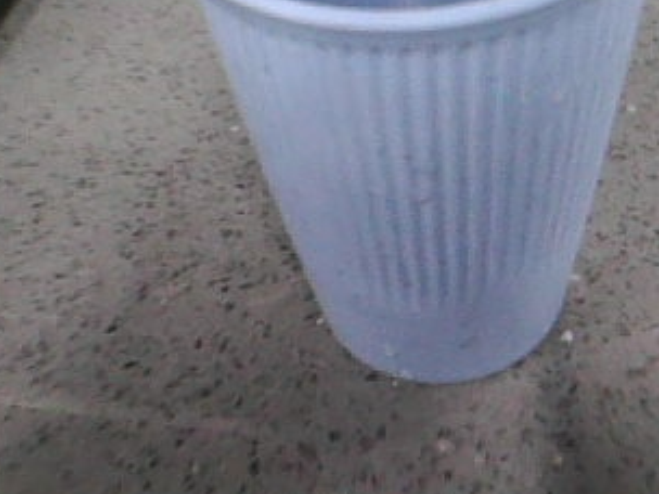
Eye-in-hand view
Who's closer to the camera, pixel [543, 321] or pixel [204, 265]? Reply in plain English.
Of the two, pixel [543, 321] and pixel [204, 265], the one nearest the camera is pixel [543, 321].
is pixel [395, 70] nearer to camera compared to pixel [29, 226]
Yes.
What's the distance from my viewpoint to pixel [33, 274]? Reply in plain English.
Along the camera's viewing axis, pixel [33, 274] is 10.3 inches out.
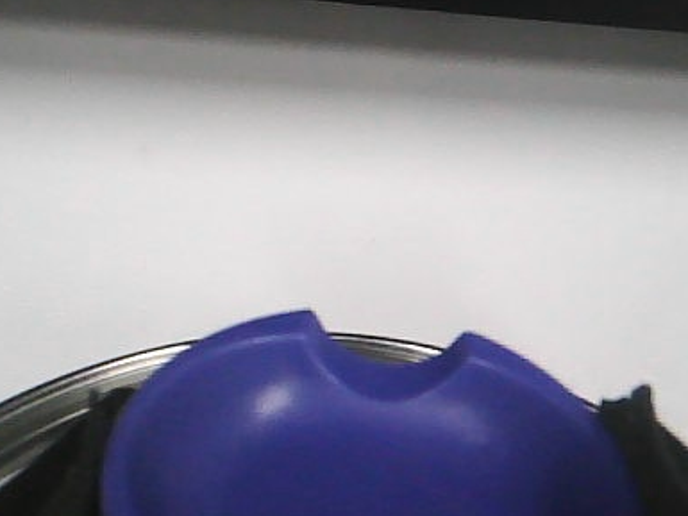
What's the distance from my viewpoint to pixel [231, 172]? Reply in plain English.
Along the camera's viewing axis, pixel [231, 172] is 14.7 inches out.
